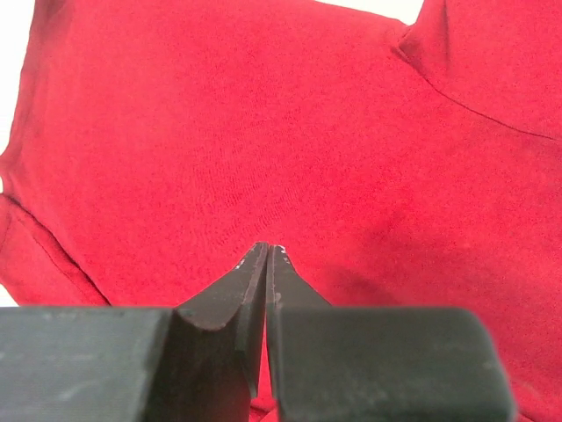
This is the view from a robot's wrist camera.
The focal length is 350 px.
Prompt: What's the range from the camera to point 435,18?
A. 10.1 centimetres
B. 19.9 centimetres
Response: B

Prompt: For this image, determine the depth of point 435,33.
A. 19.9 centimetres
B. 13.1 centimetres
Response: A

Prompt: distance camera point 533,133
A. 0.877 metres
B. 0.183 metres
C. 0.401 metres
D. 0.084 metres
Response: B

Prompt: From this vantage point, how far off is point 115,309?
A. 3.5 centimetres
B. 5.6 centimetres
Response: A

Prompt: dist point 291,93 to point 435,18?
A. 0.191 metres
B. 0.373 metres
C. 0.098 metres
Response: C

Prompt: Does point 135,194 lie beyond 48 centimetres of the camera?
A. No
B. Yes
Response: A

